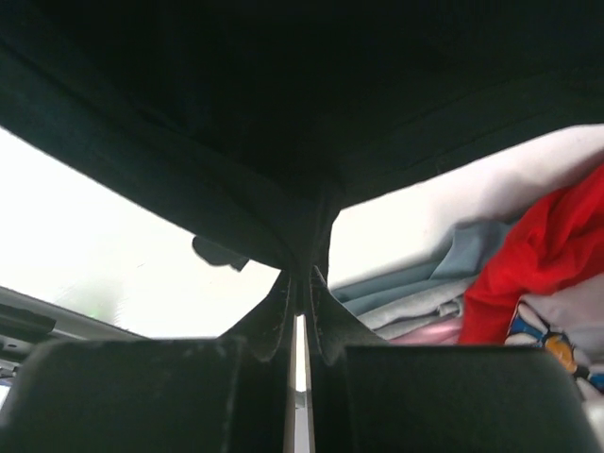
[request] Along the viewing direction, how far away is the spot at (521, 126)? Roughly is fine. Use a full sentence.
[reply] The camera sees the spot at (521, 126) at a depth of 0.17 m.
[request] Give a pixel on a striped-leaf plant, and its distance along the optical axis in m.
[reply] The camera can't see the striped-leaf plant from here.
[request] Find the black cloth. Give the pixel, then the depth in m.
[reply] (284, 124), 0.16 m
